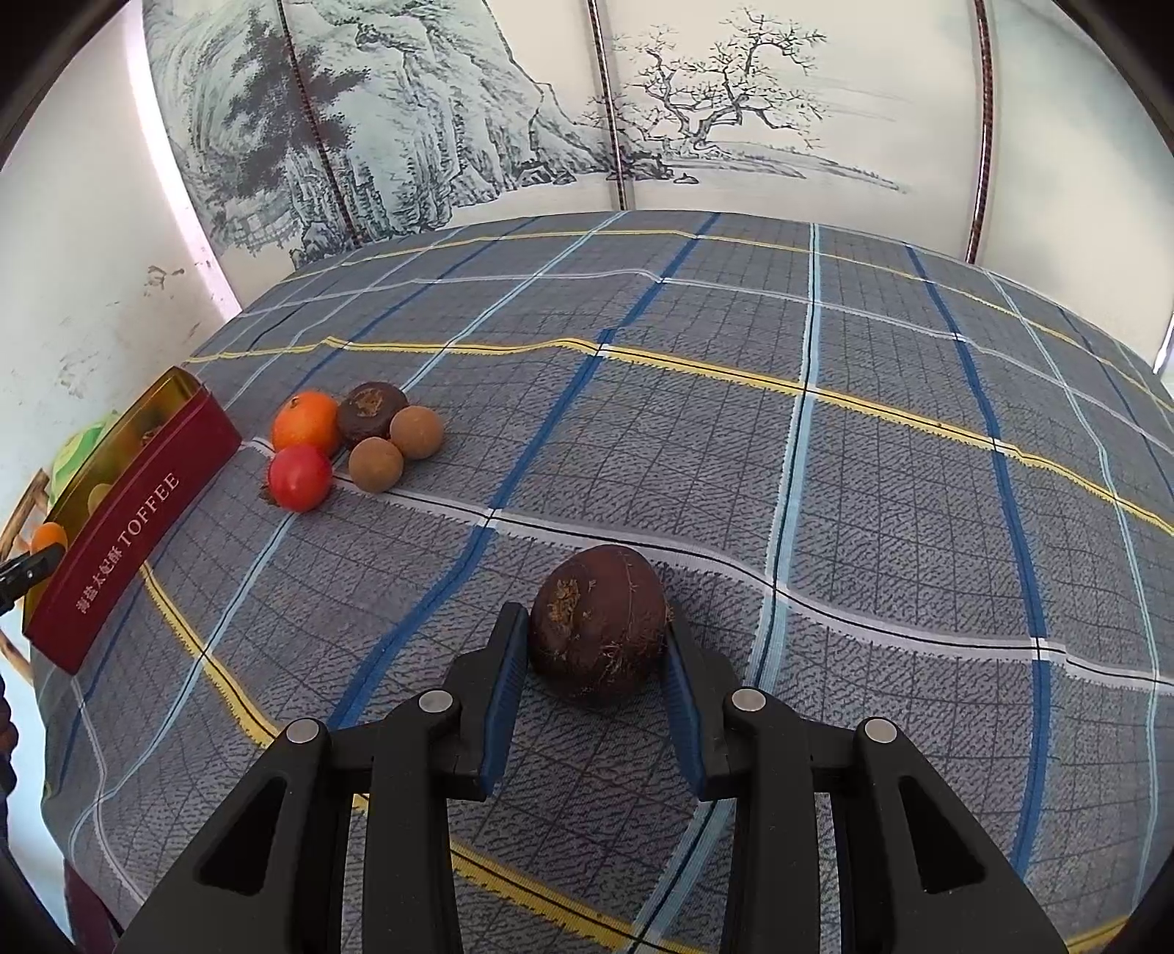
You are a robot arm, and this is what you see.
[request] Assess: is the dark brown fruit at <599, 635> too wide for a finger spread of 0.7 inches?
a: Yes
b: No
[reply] a
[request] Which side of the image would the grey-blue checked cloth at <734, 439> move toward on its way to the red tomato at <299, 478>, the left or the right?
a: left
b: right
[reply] a
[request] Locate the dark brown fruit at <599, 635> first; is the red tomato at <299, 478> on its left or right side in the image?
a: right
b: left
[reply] b
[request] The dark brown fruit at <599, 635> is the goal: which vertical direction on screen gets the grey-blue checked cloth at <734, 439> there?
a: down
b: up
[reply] a
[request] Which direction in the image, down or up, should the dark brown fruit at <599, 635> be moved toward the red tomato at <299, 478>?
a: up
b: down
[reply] a
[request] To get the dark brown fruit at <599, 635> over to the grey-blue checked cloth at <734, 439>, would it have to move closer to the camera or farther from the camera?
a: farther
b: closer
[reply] a
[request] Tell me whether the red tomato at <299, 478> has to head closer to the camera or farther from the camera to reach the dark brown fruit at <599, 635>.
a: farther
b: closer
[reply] b
